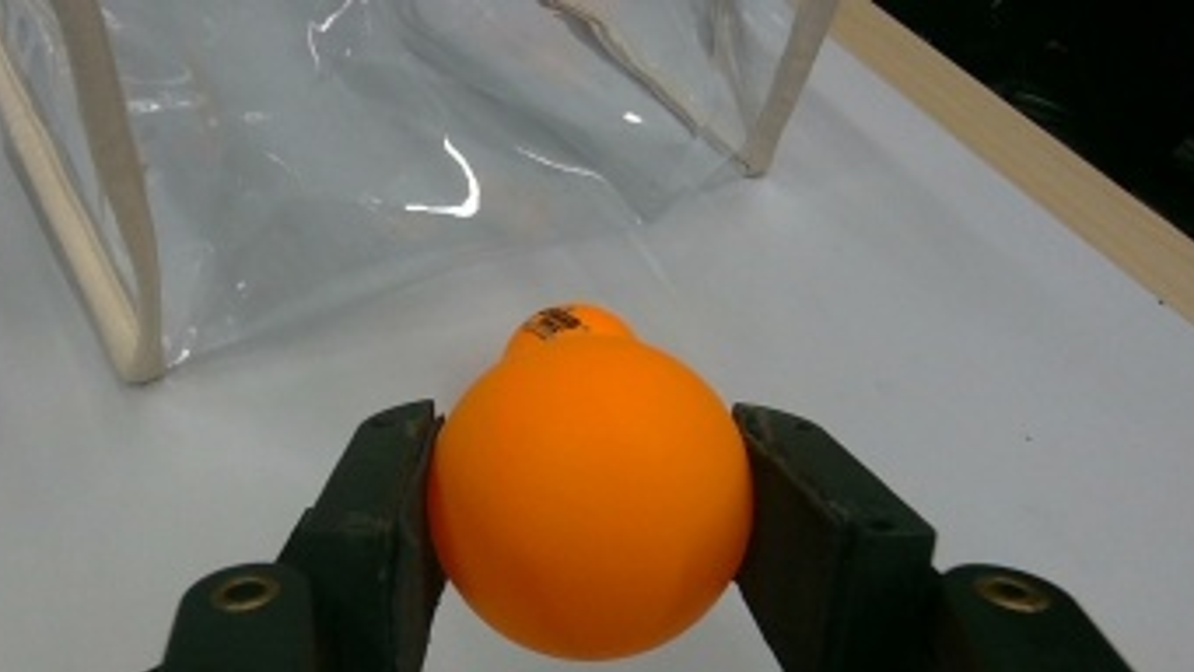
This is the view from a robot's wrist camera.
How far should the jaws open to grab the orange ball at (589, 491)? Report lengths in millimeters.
33 mm

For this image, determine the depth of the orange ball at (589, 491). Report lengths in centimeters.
7.0 cm

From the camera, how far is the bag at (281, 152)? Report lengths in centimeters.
26.1 cm

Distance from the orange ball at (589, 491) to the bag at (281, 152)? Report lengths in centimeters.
23.3 cm

